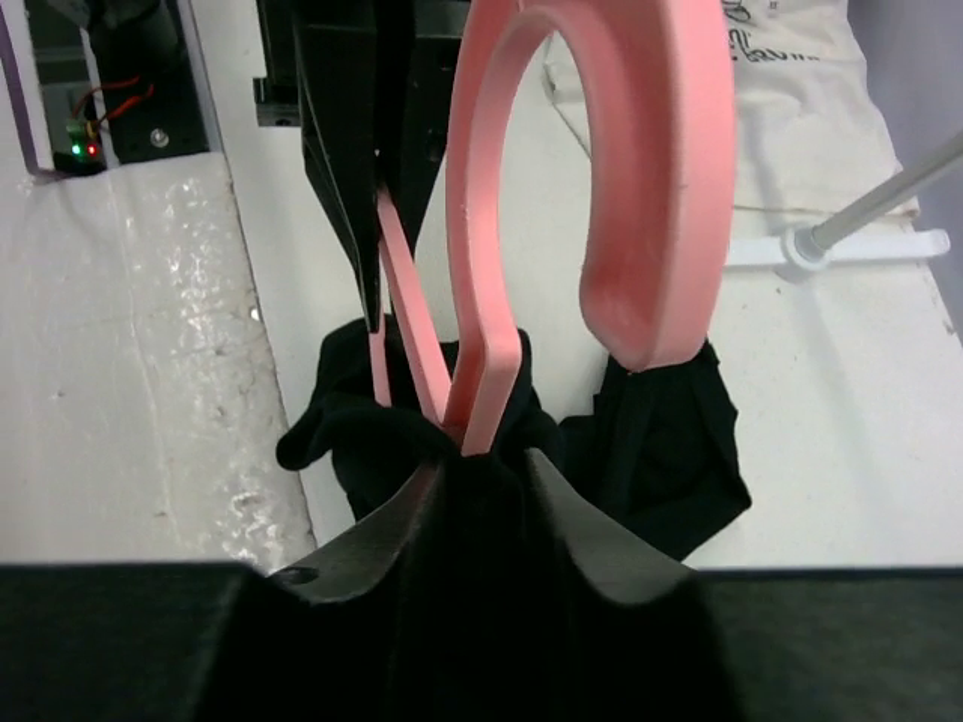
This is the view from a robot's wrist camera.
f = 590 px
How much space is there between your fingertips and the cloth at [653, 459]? 346 mm in a straight line.
